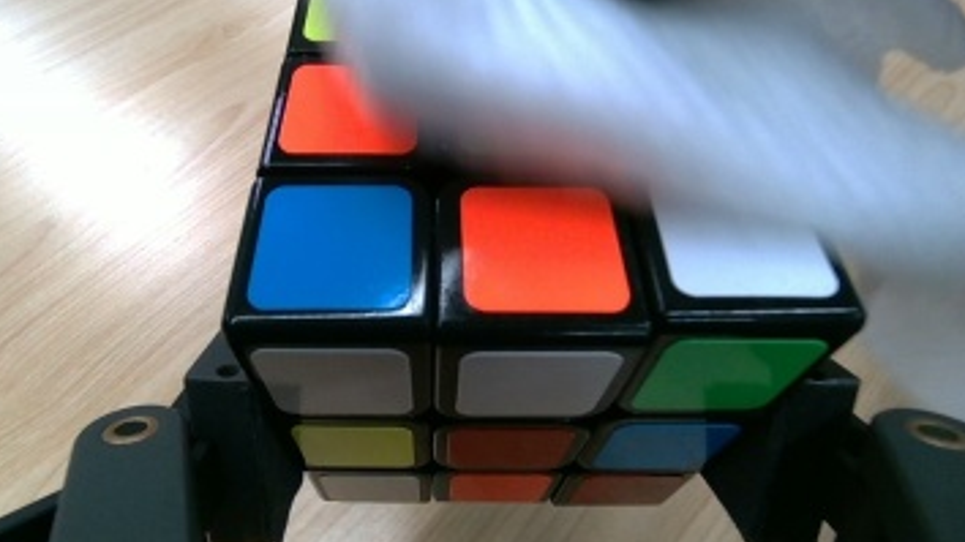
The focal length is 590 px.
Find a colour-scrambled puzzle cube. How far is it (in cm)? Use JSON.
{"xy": [532, 254], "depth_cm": 6.4}
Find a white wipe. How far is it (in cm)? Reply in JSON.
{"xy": [693, 115], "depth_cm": 6.1}
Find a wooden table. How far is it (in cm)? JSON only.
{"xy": [25, 254], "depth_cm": 21.6}
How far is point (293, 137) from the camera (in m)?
0.07
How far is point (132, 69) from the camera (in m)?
0.29
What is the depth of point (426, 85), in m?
0.06
